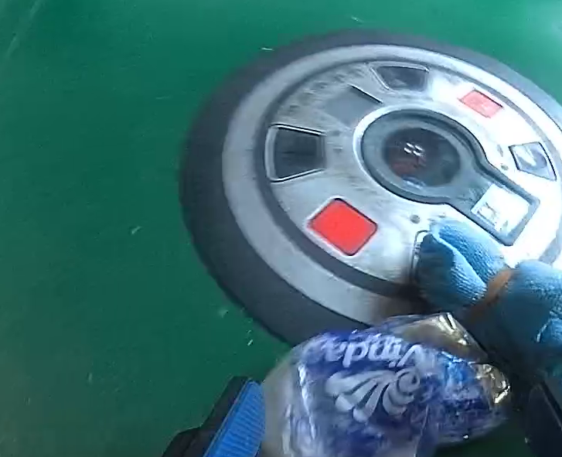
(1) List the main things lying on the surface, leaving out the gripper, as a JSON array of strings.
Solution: ["round disc-shaped device", "rolled cloth", "Vinda tissue pack"]
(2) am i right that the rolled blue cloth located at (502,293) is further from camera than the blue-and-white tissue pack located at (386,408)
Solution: Yes
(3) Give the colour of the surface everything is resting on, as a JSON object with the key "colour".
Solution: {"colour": "green"}
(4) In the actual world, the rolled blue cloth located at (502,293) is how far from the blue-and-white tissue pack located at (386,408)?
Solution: Looks like 0.059 metres.
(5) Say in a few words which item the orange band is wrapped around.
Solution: the rolled cloth
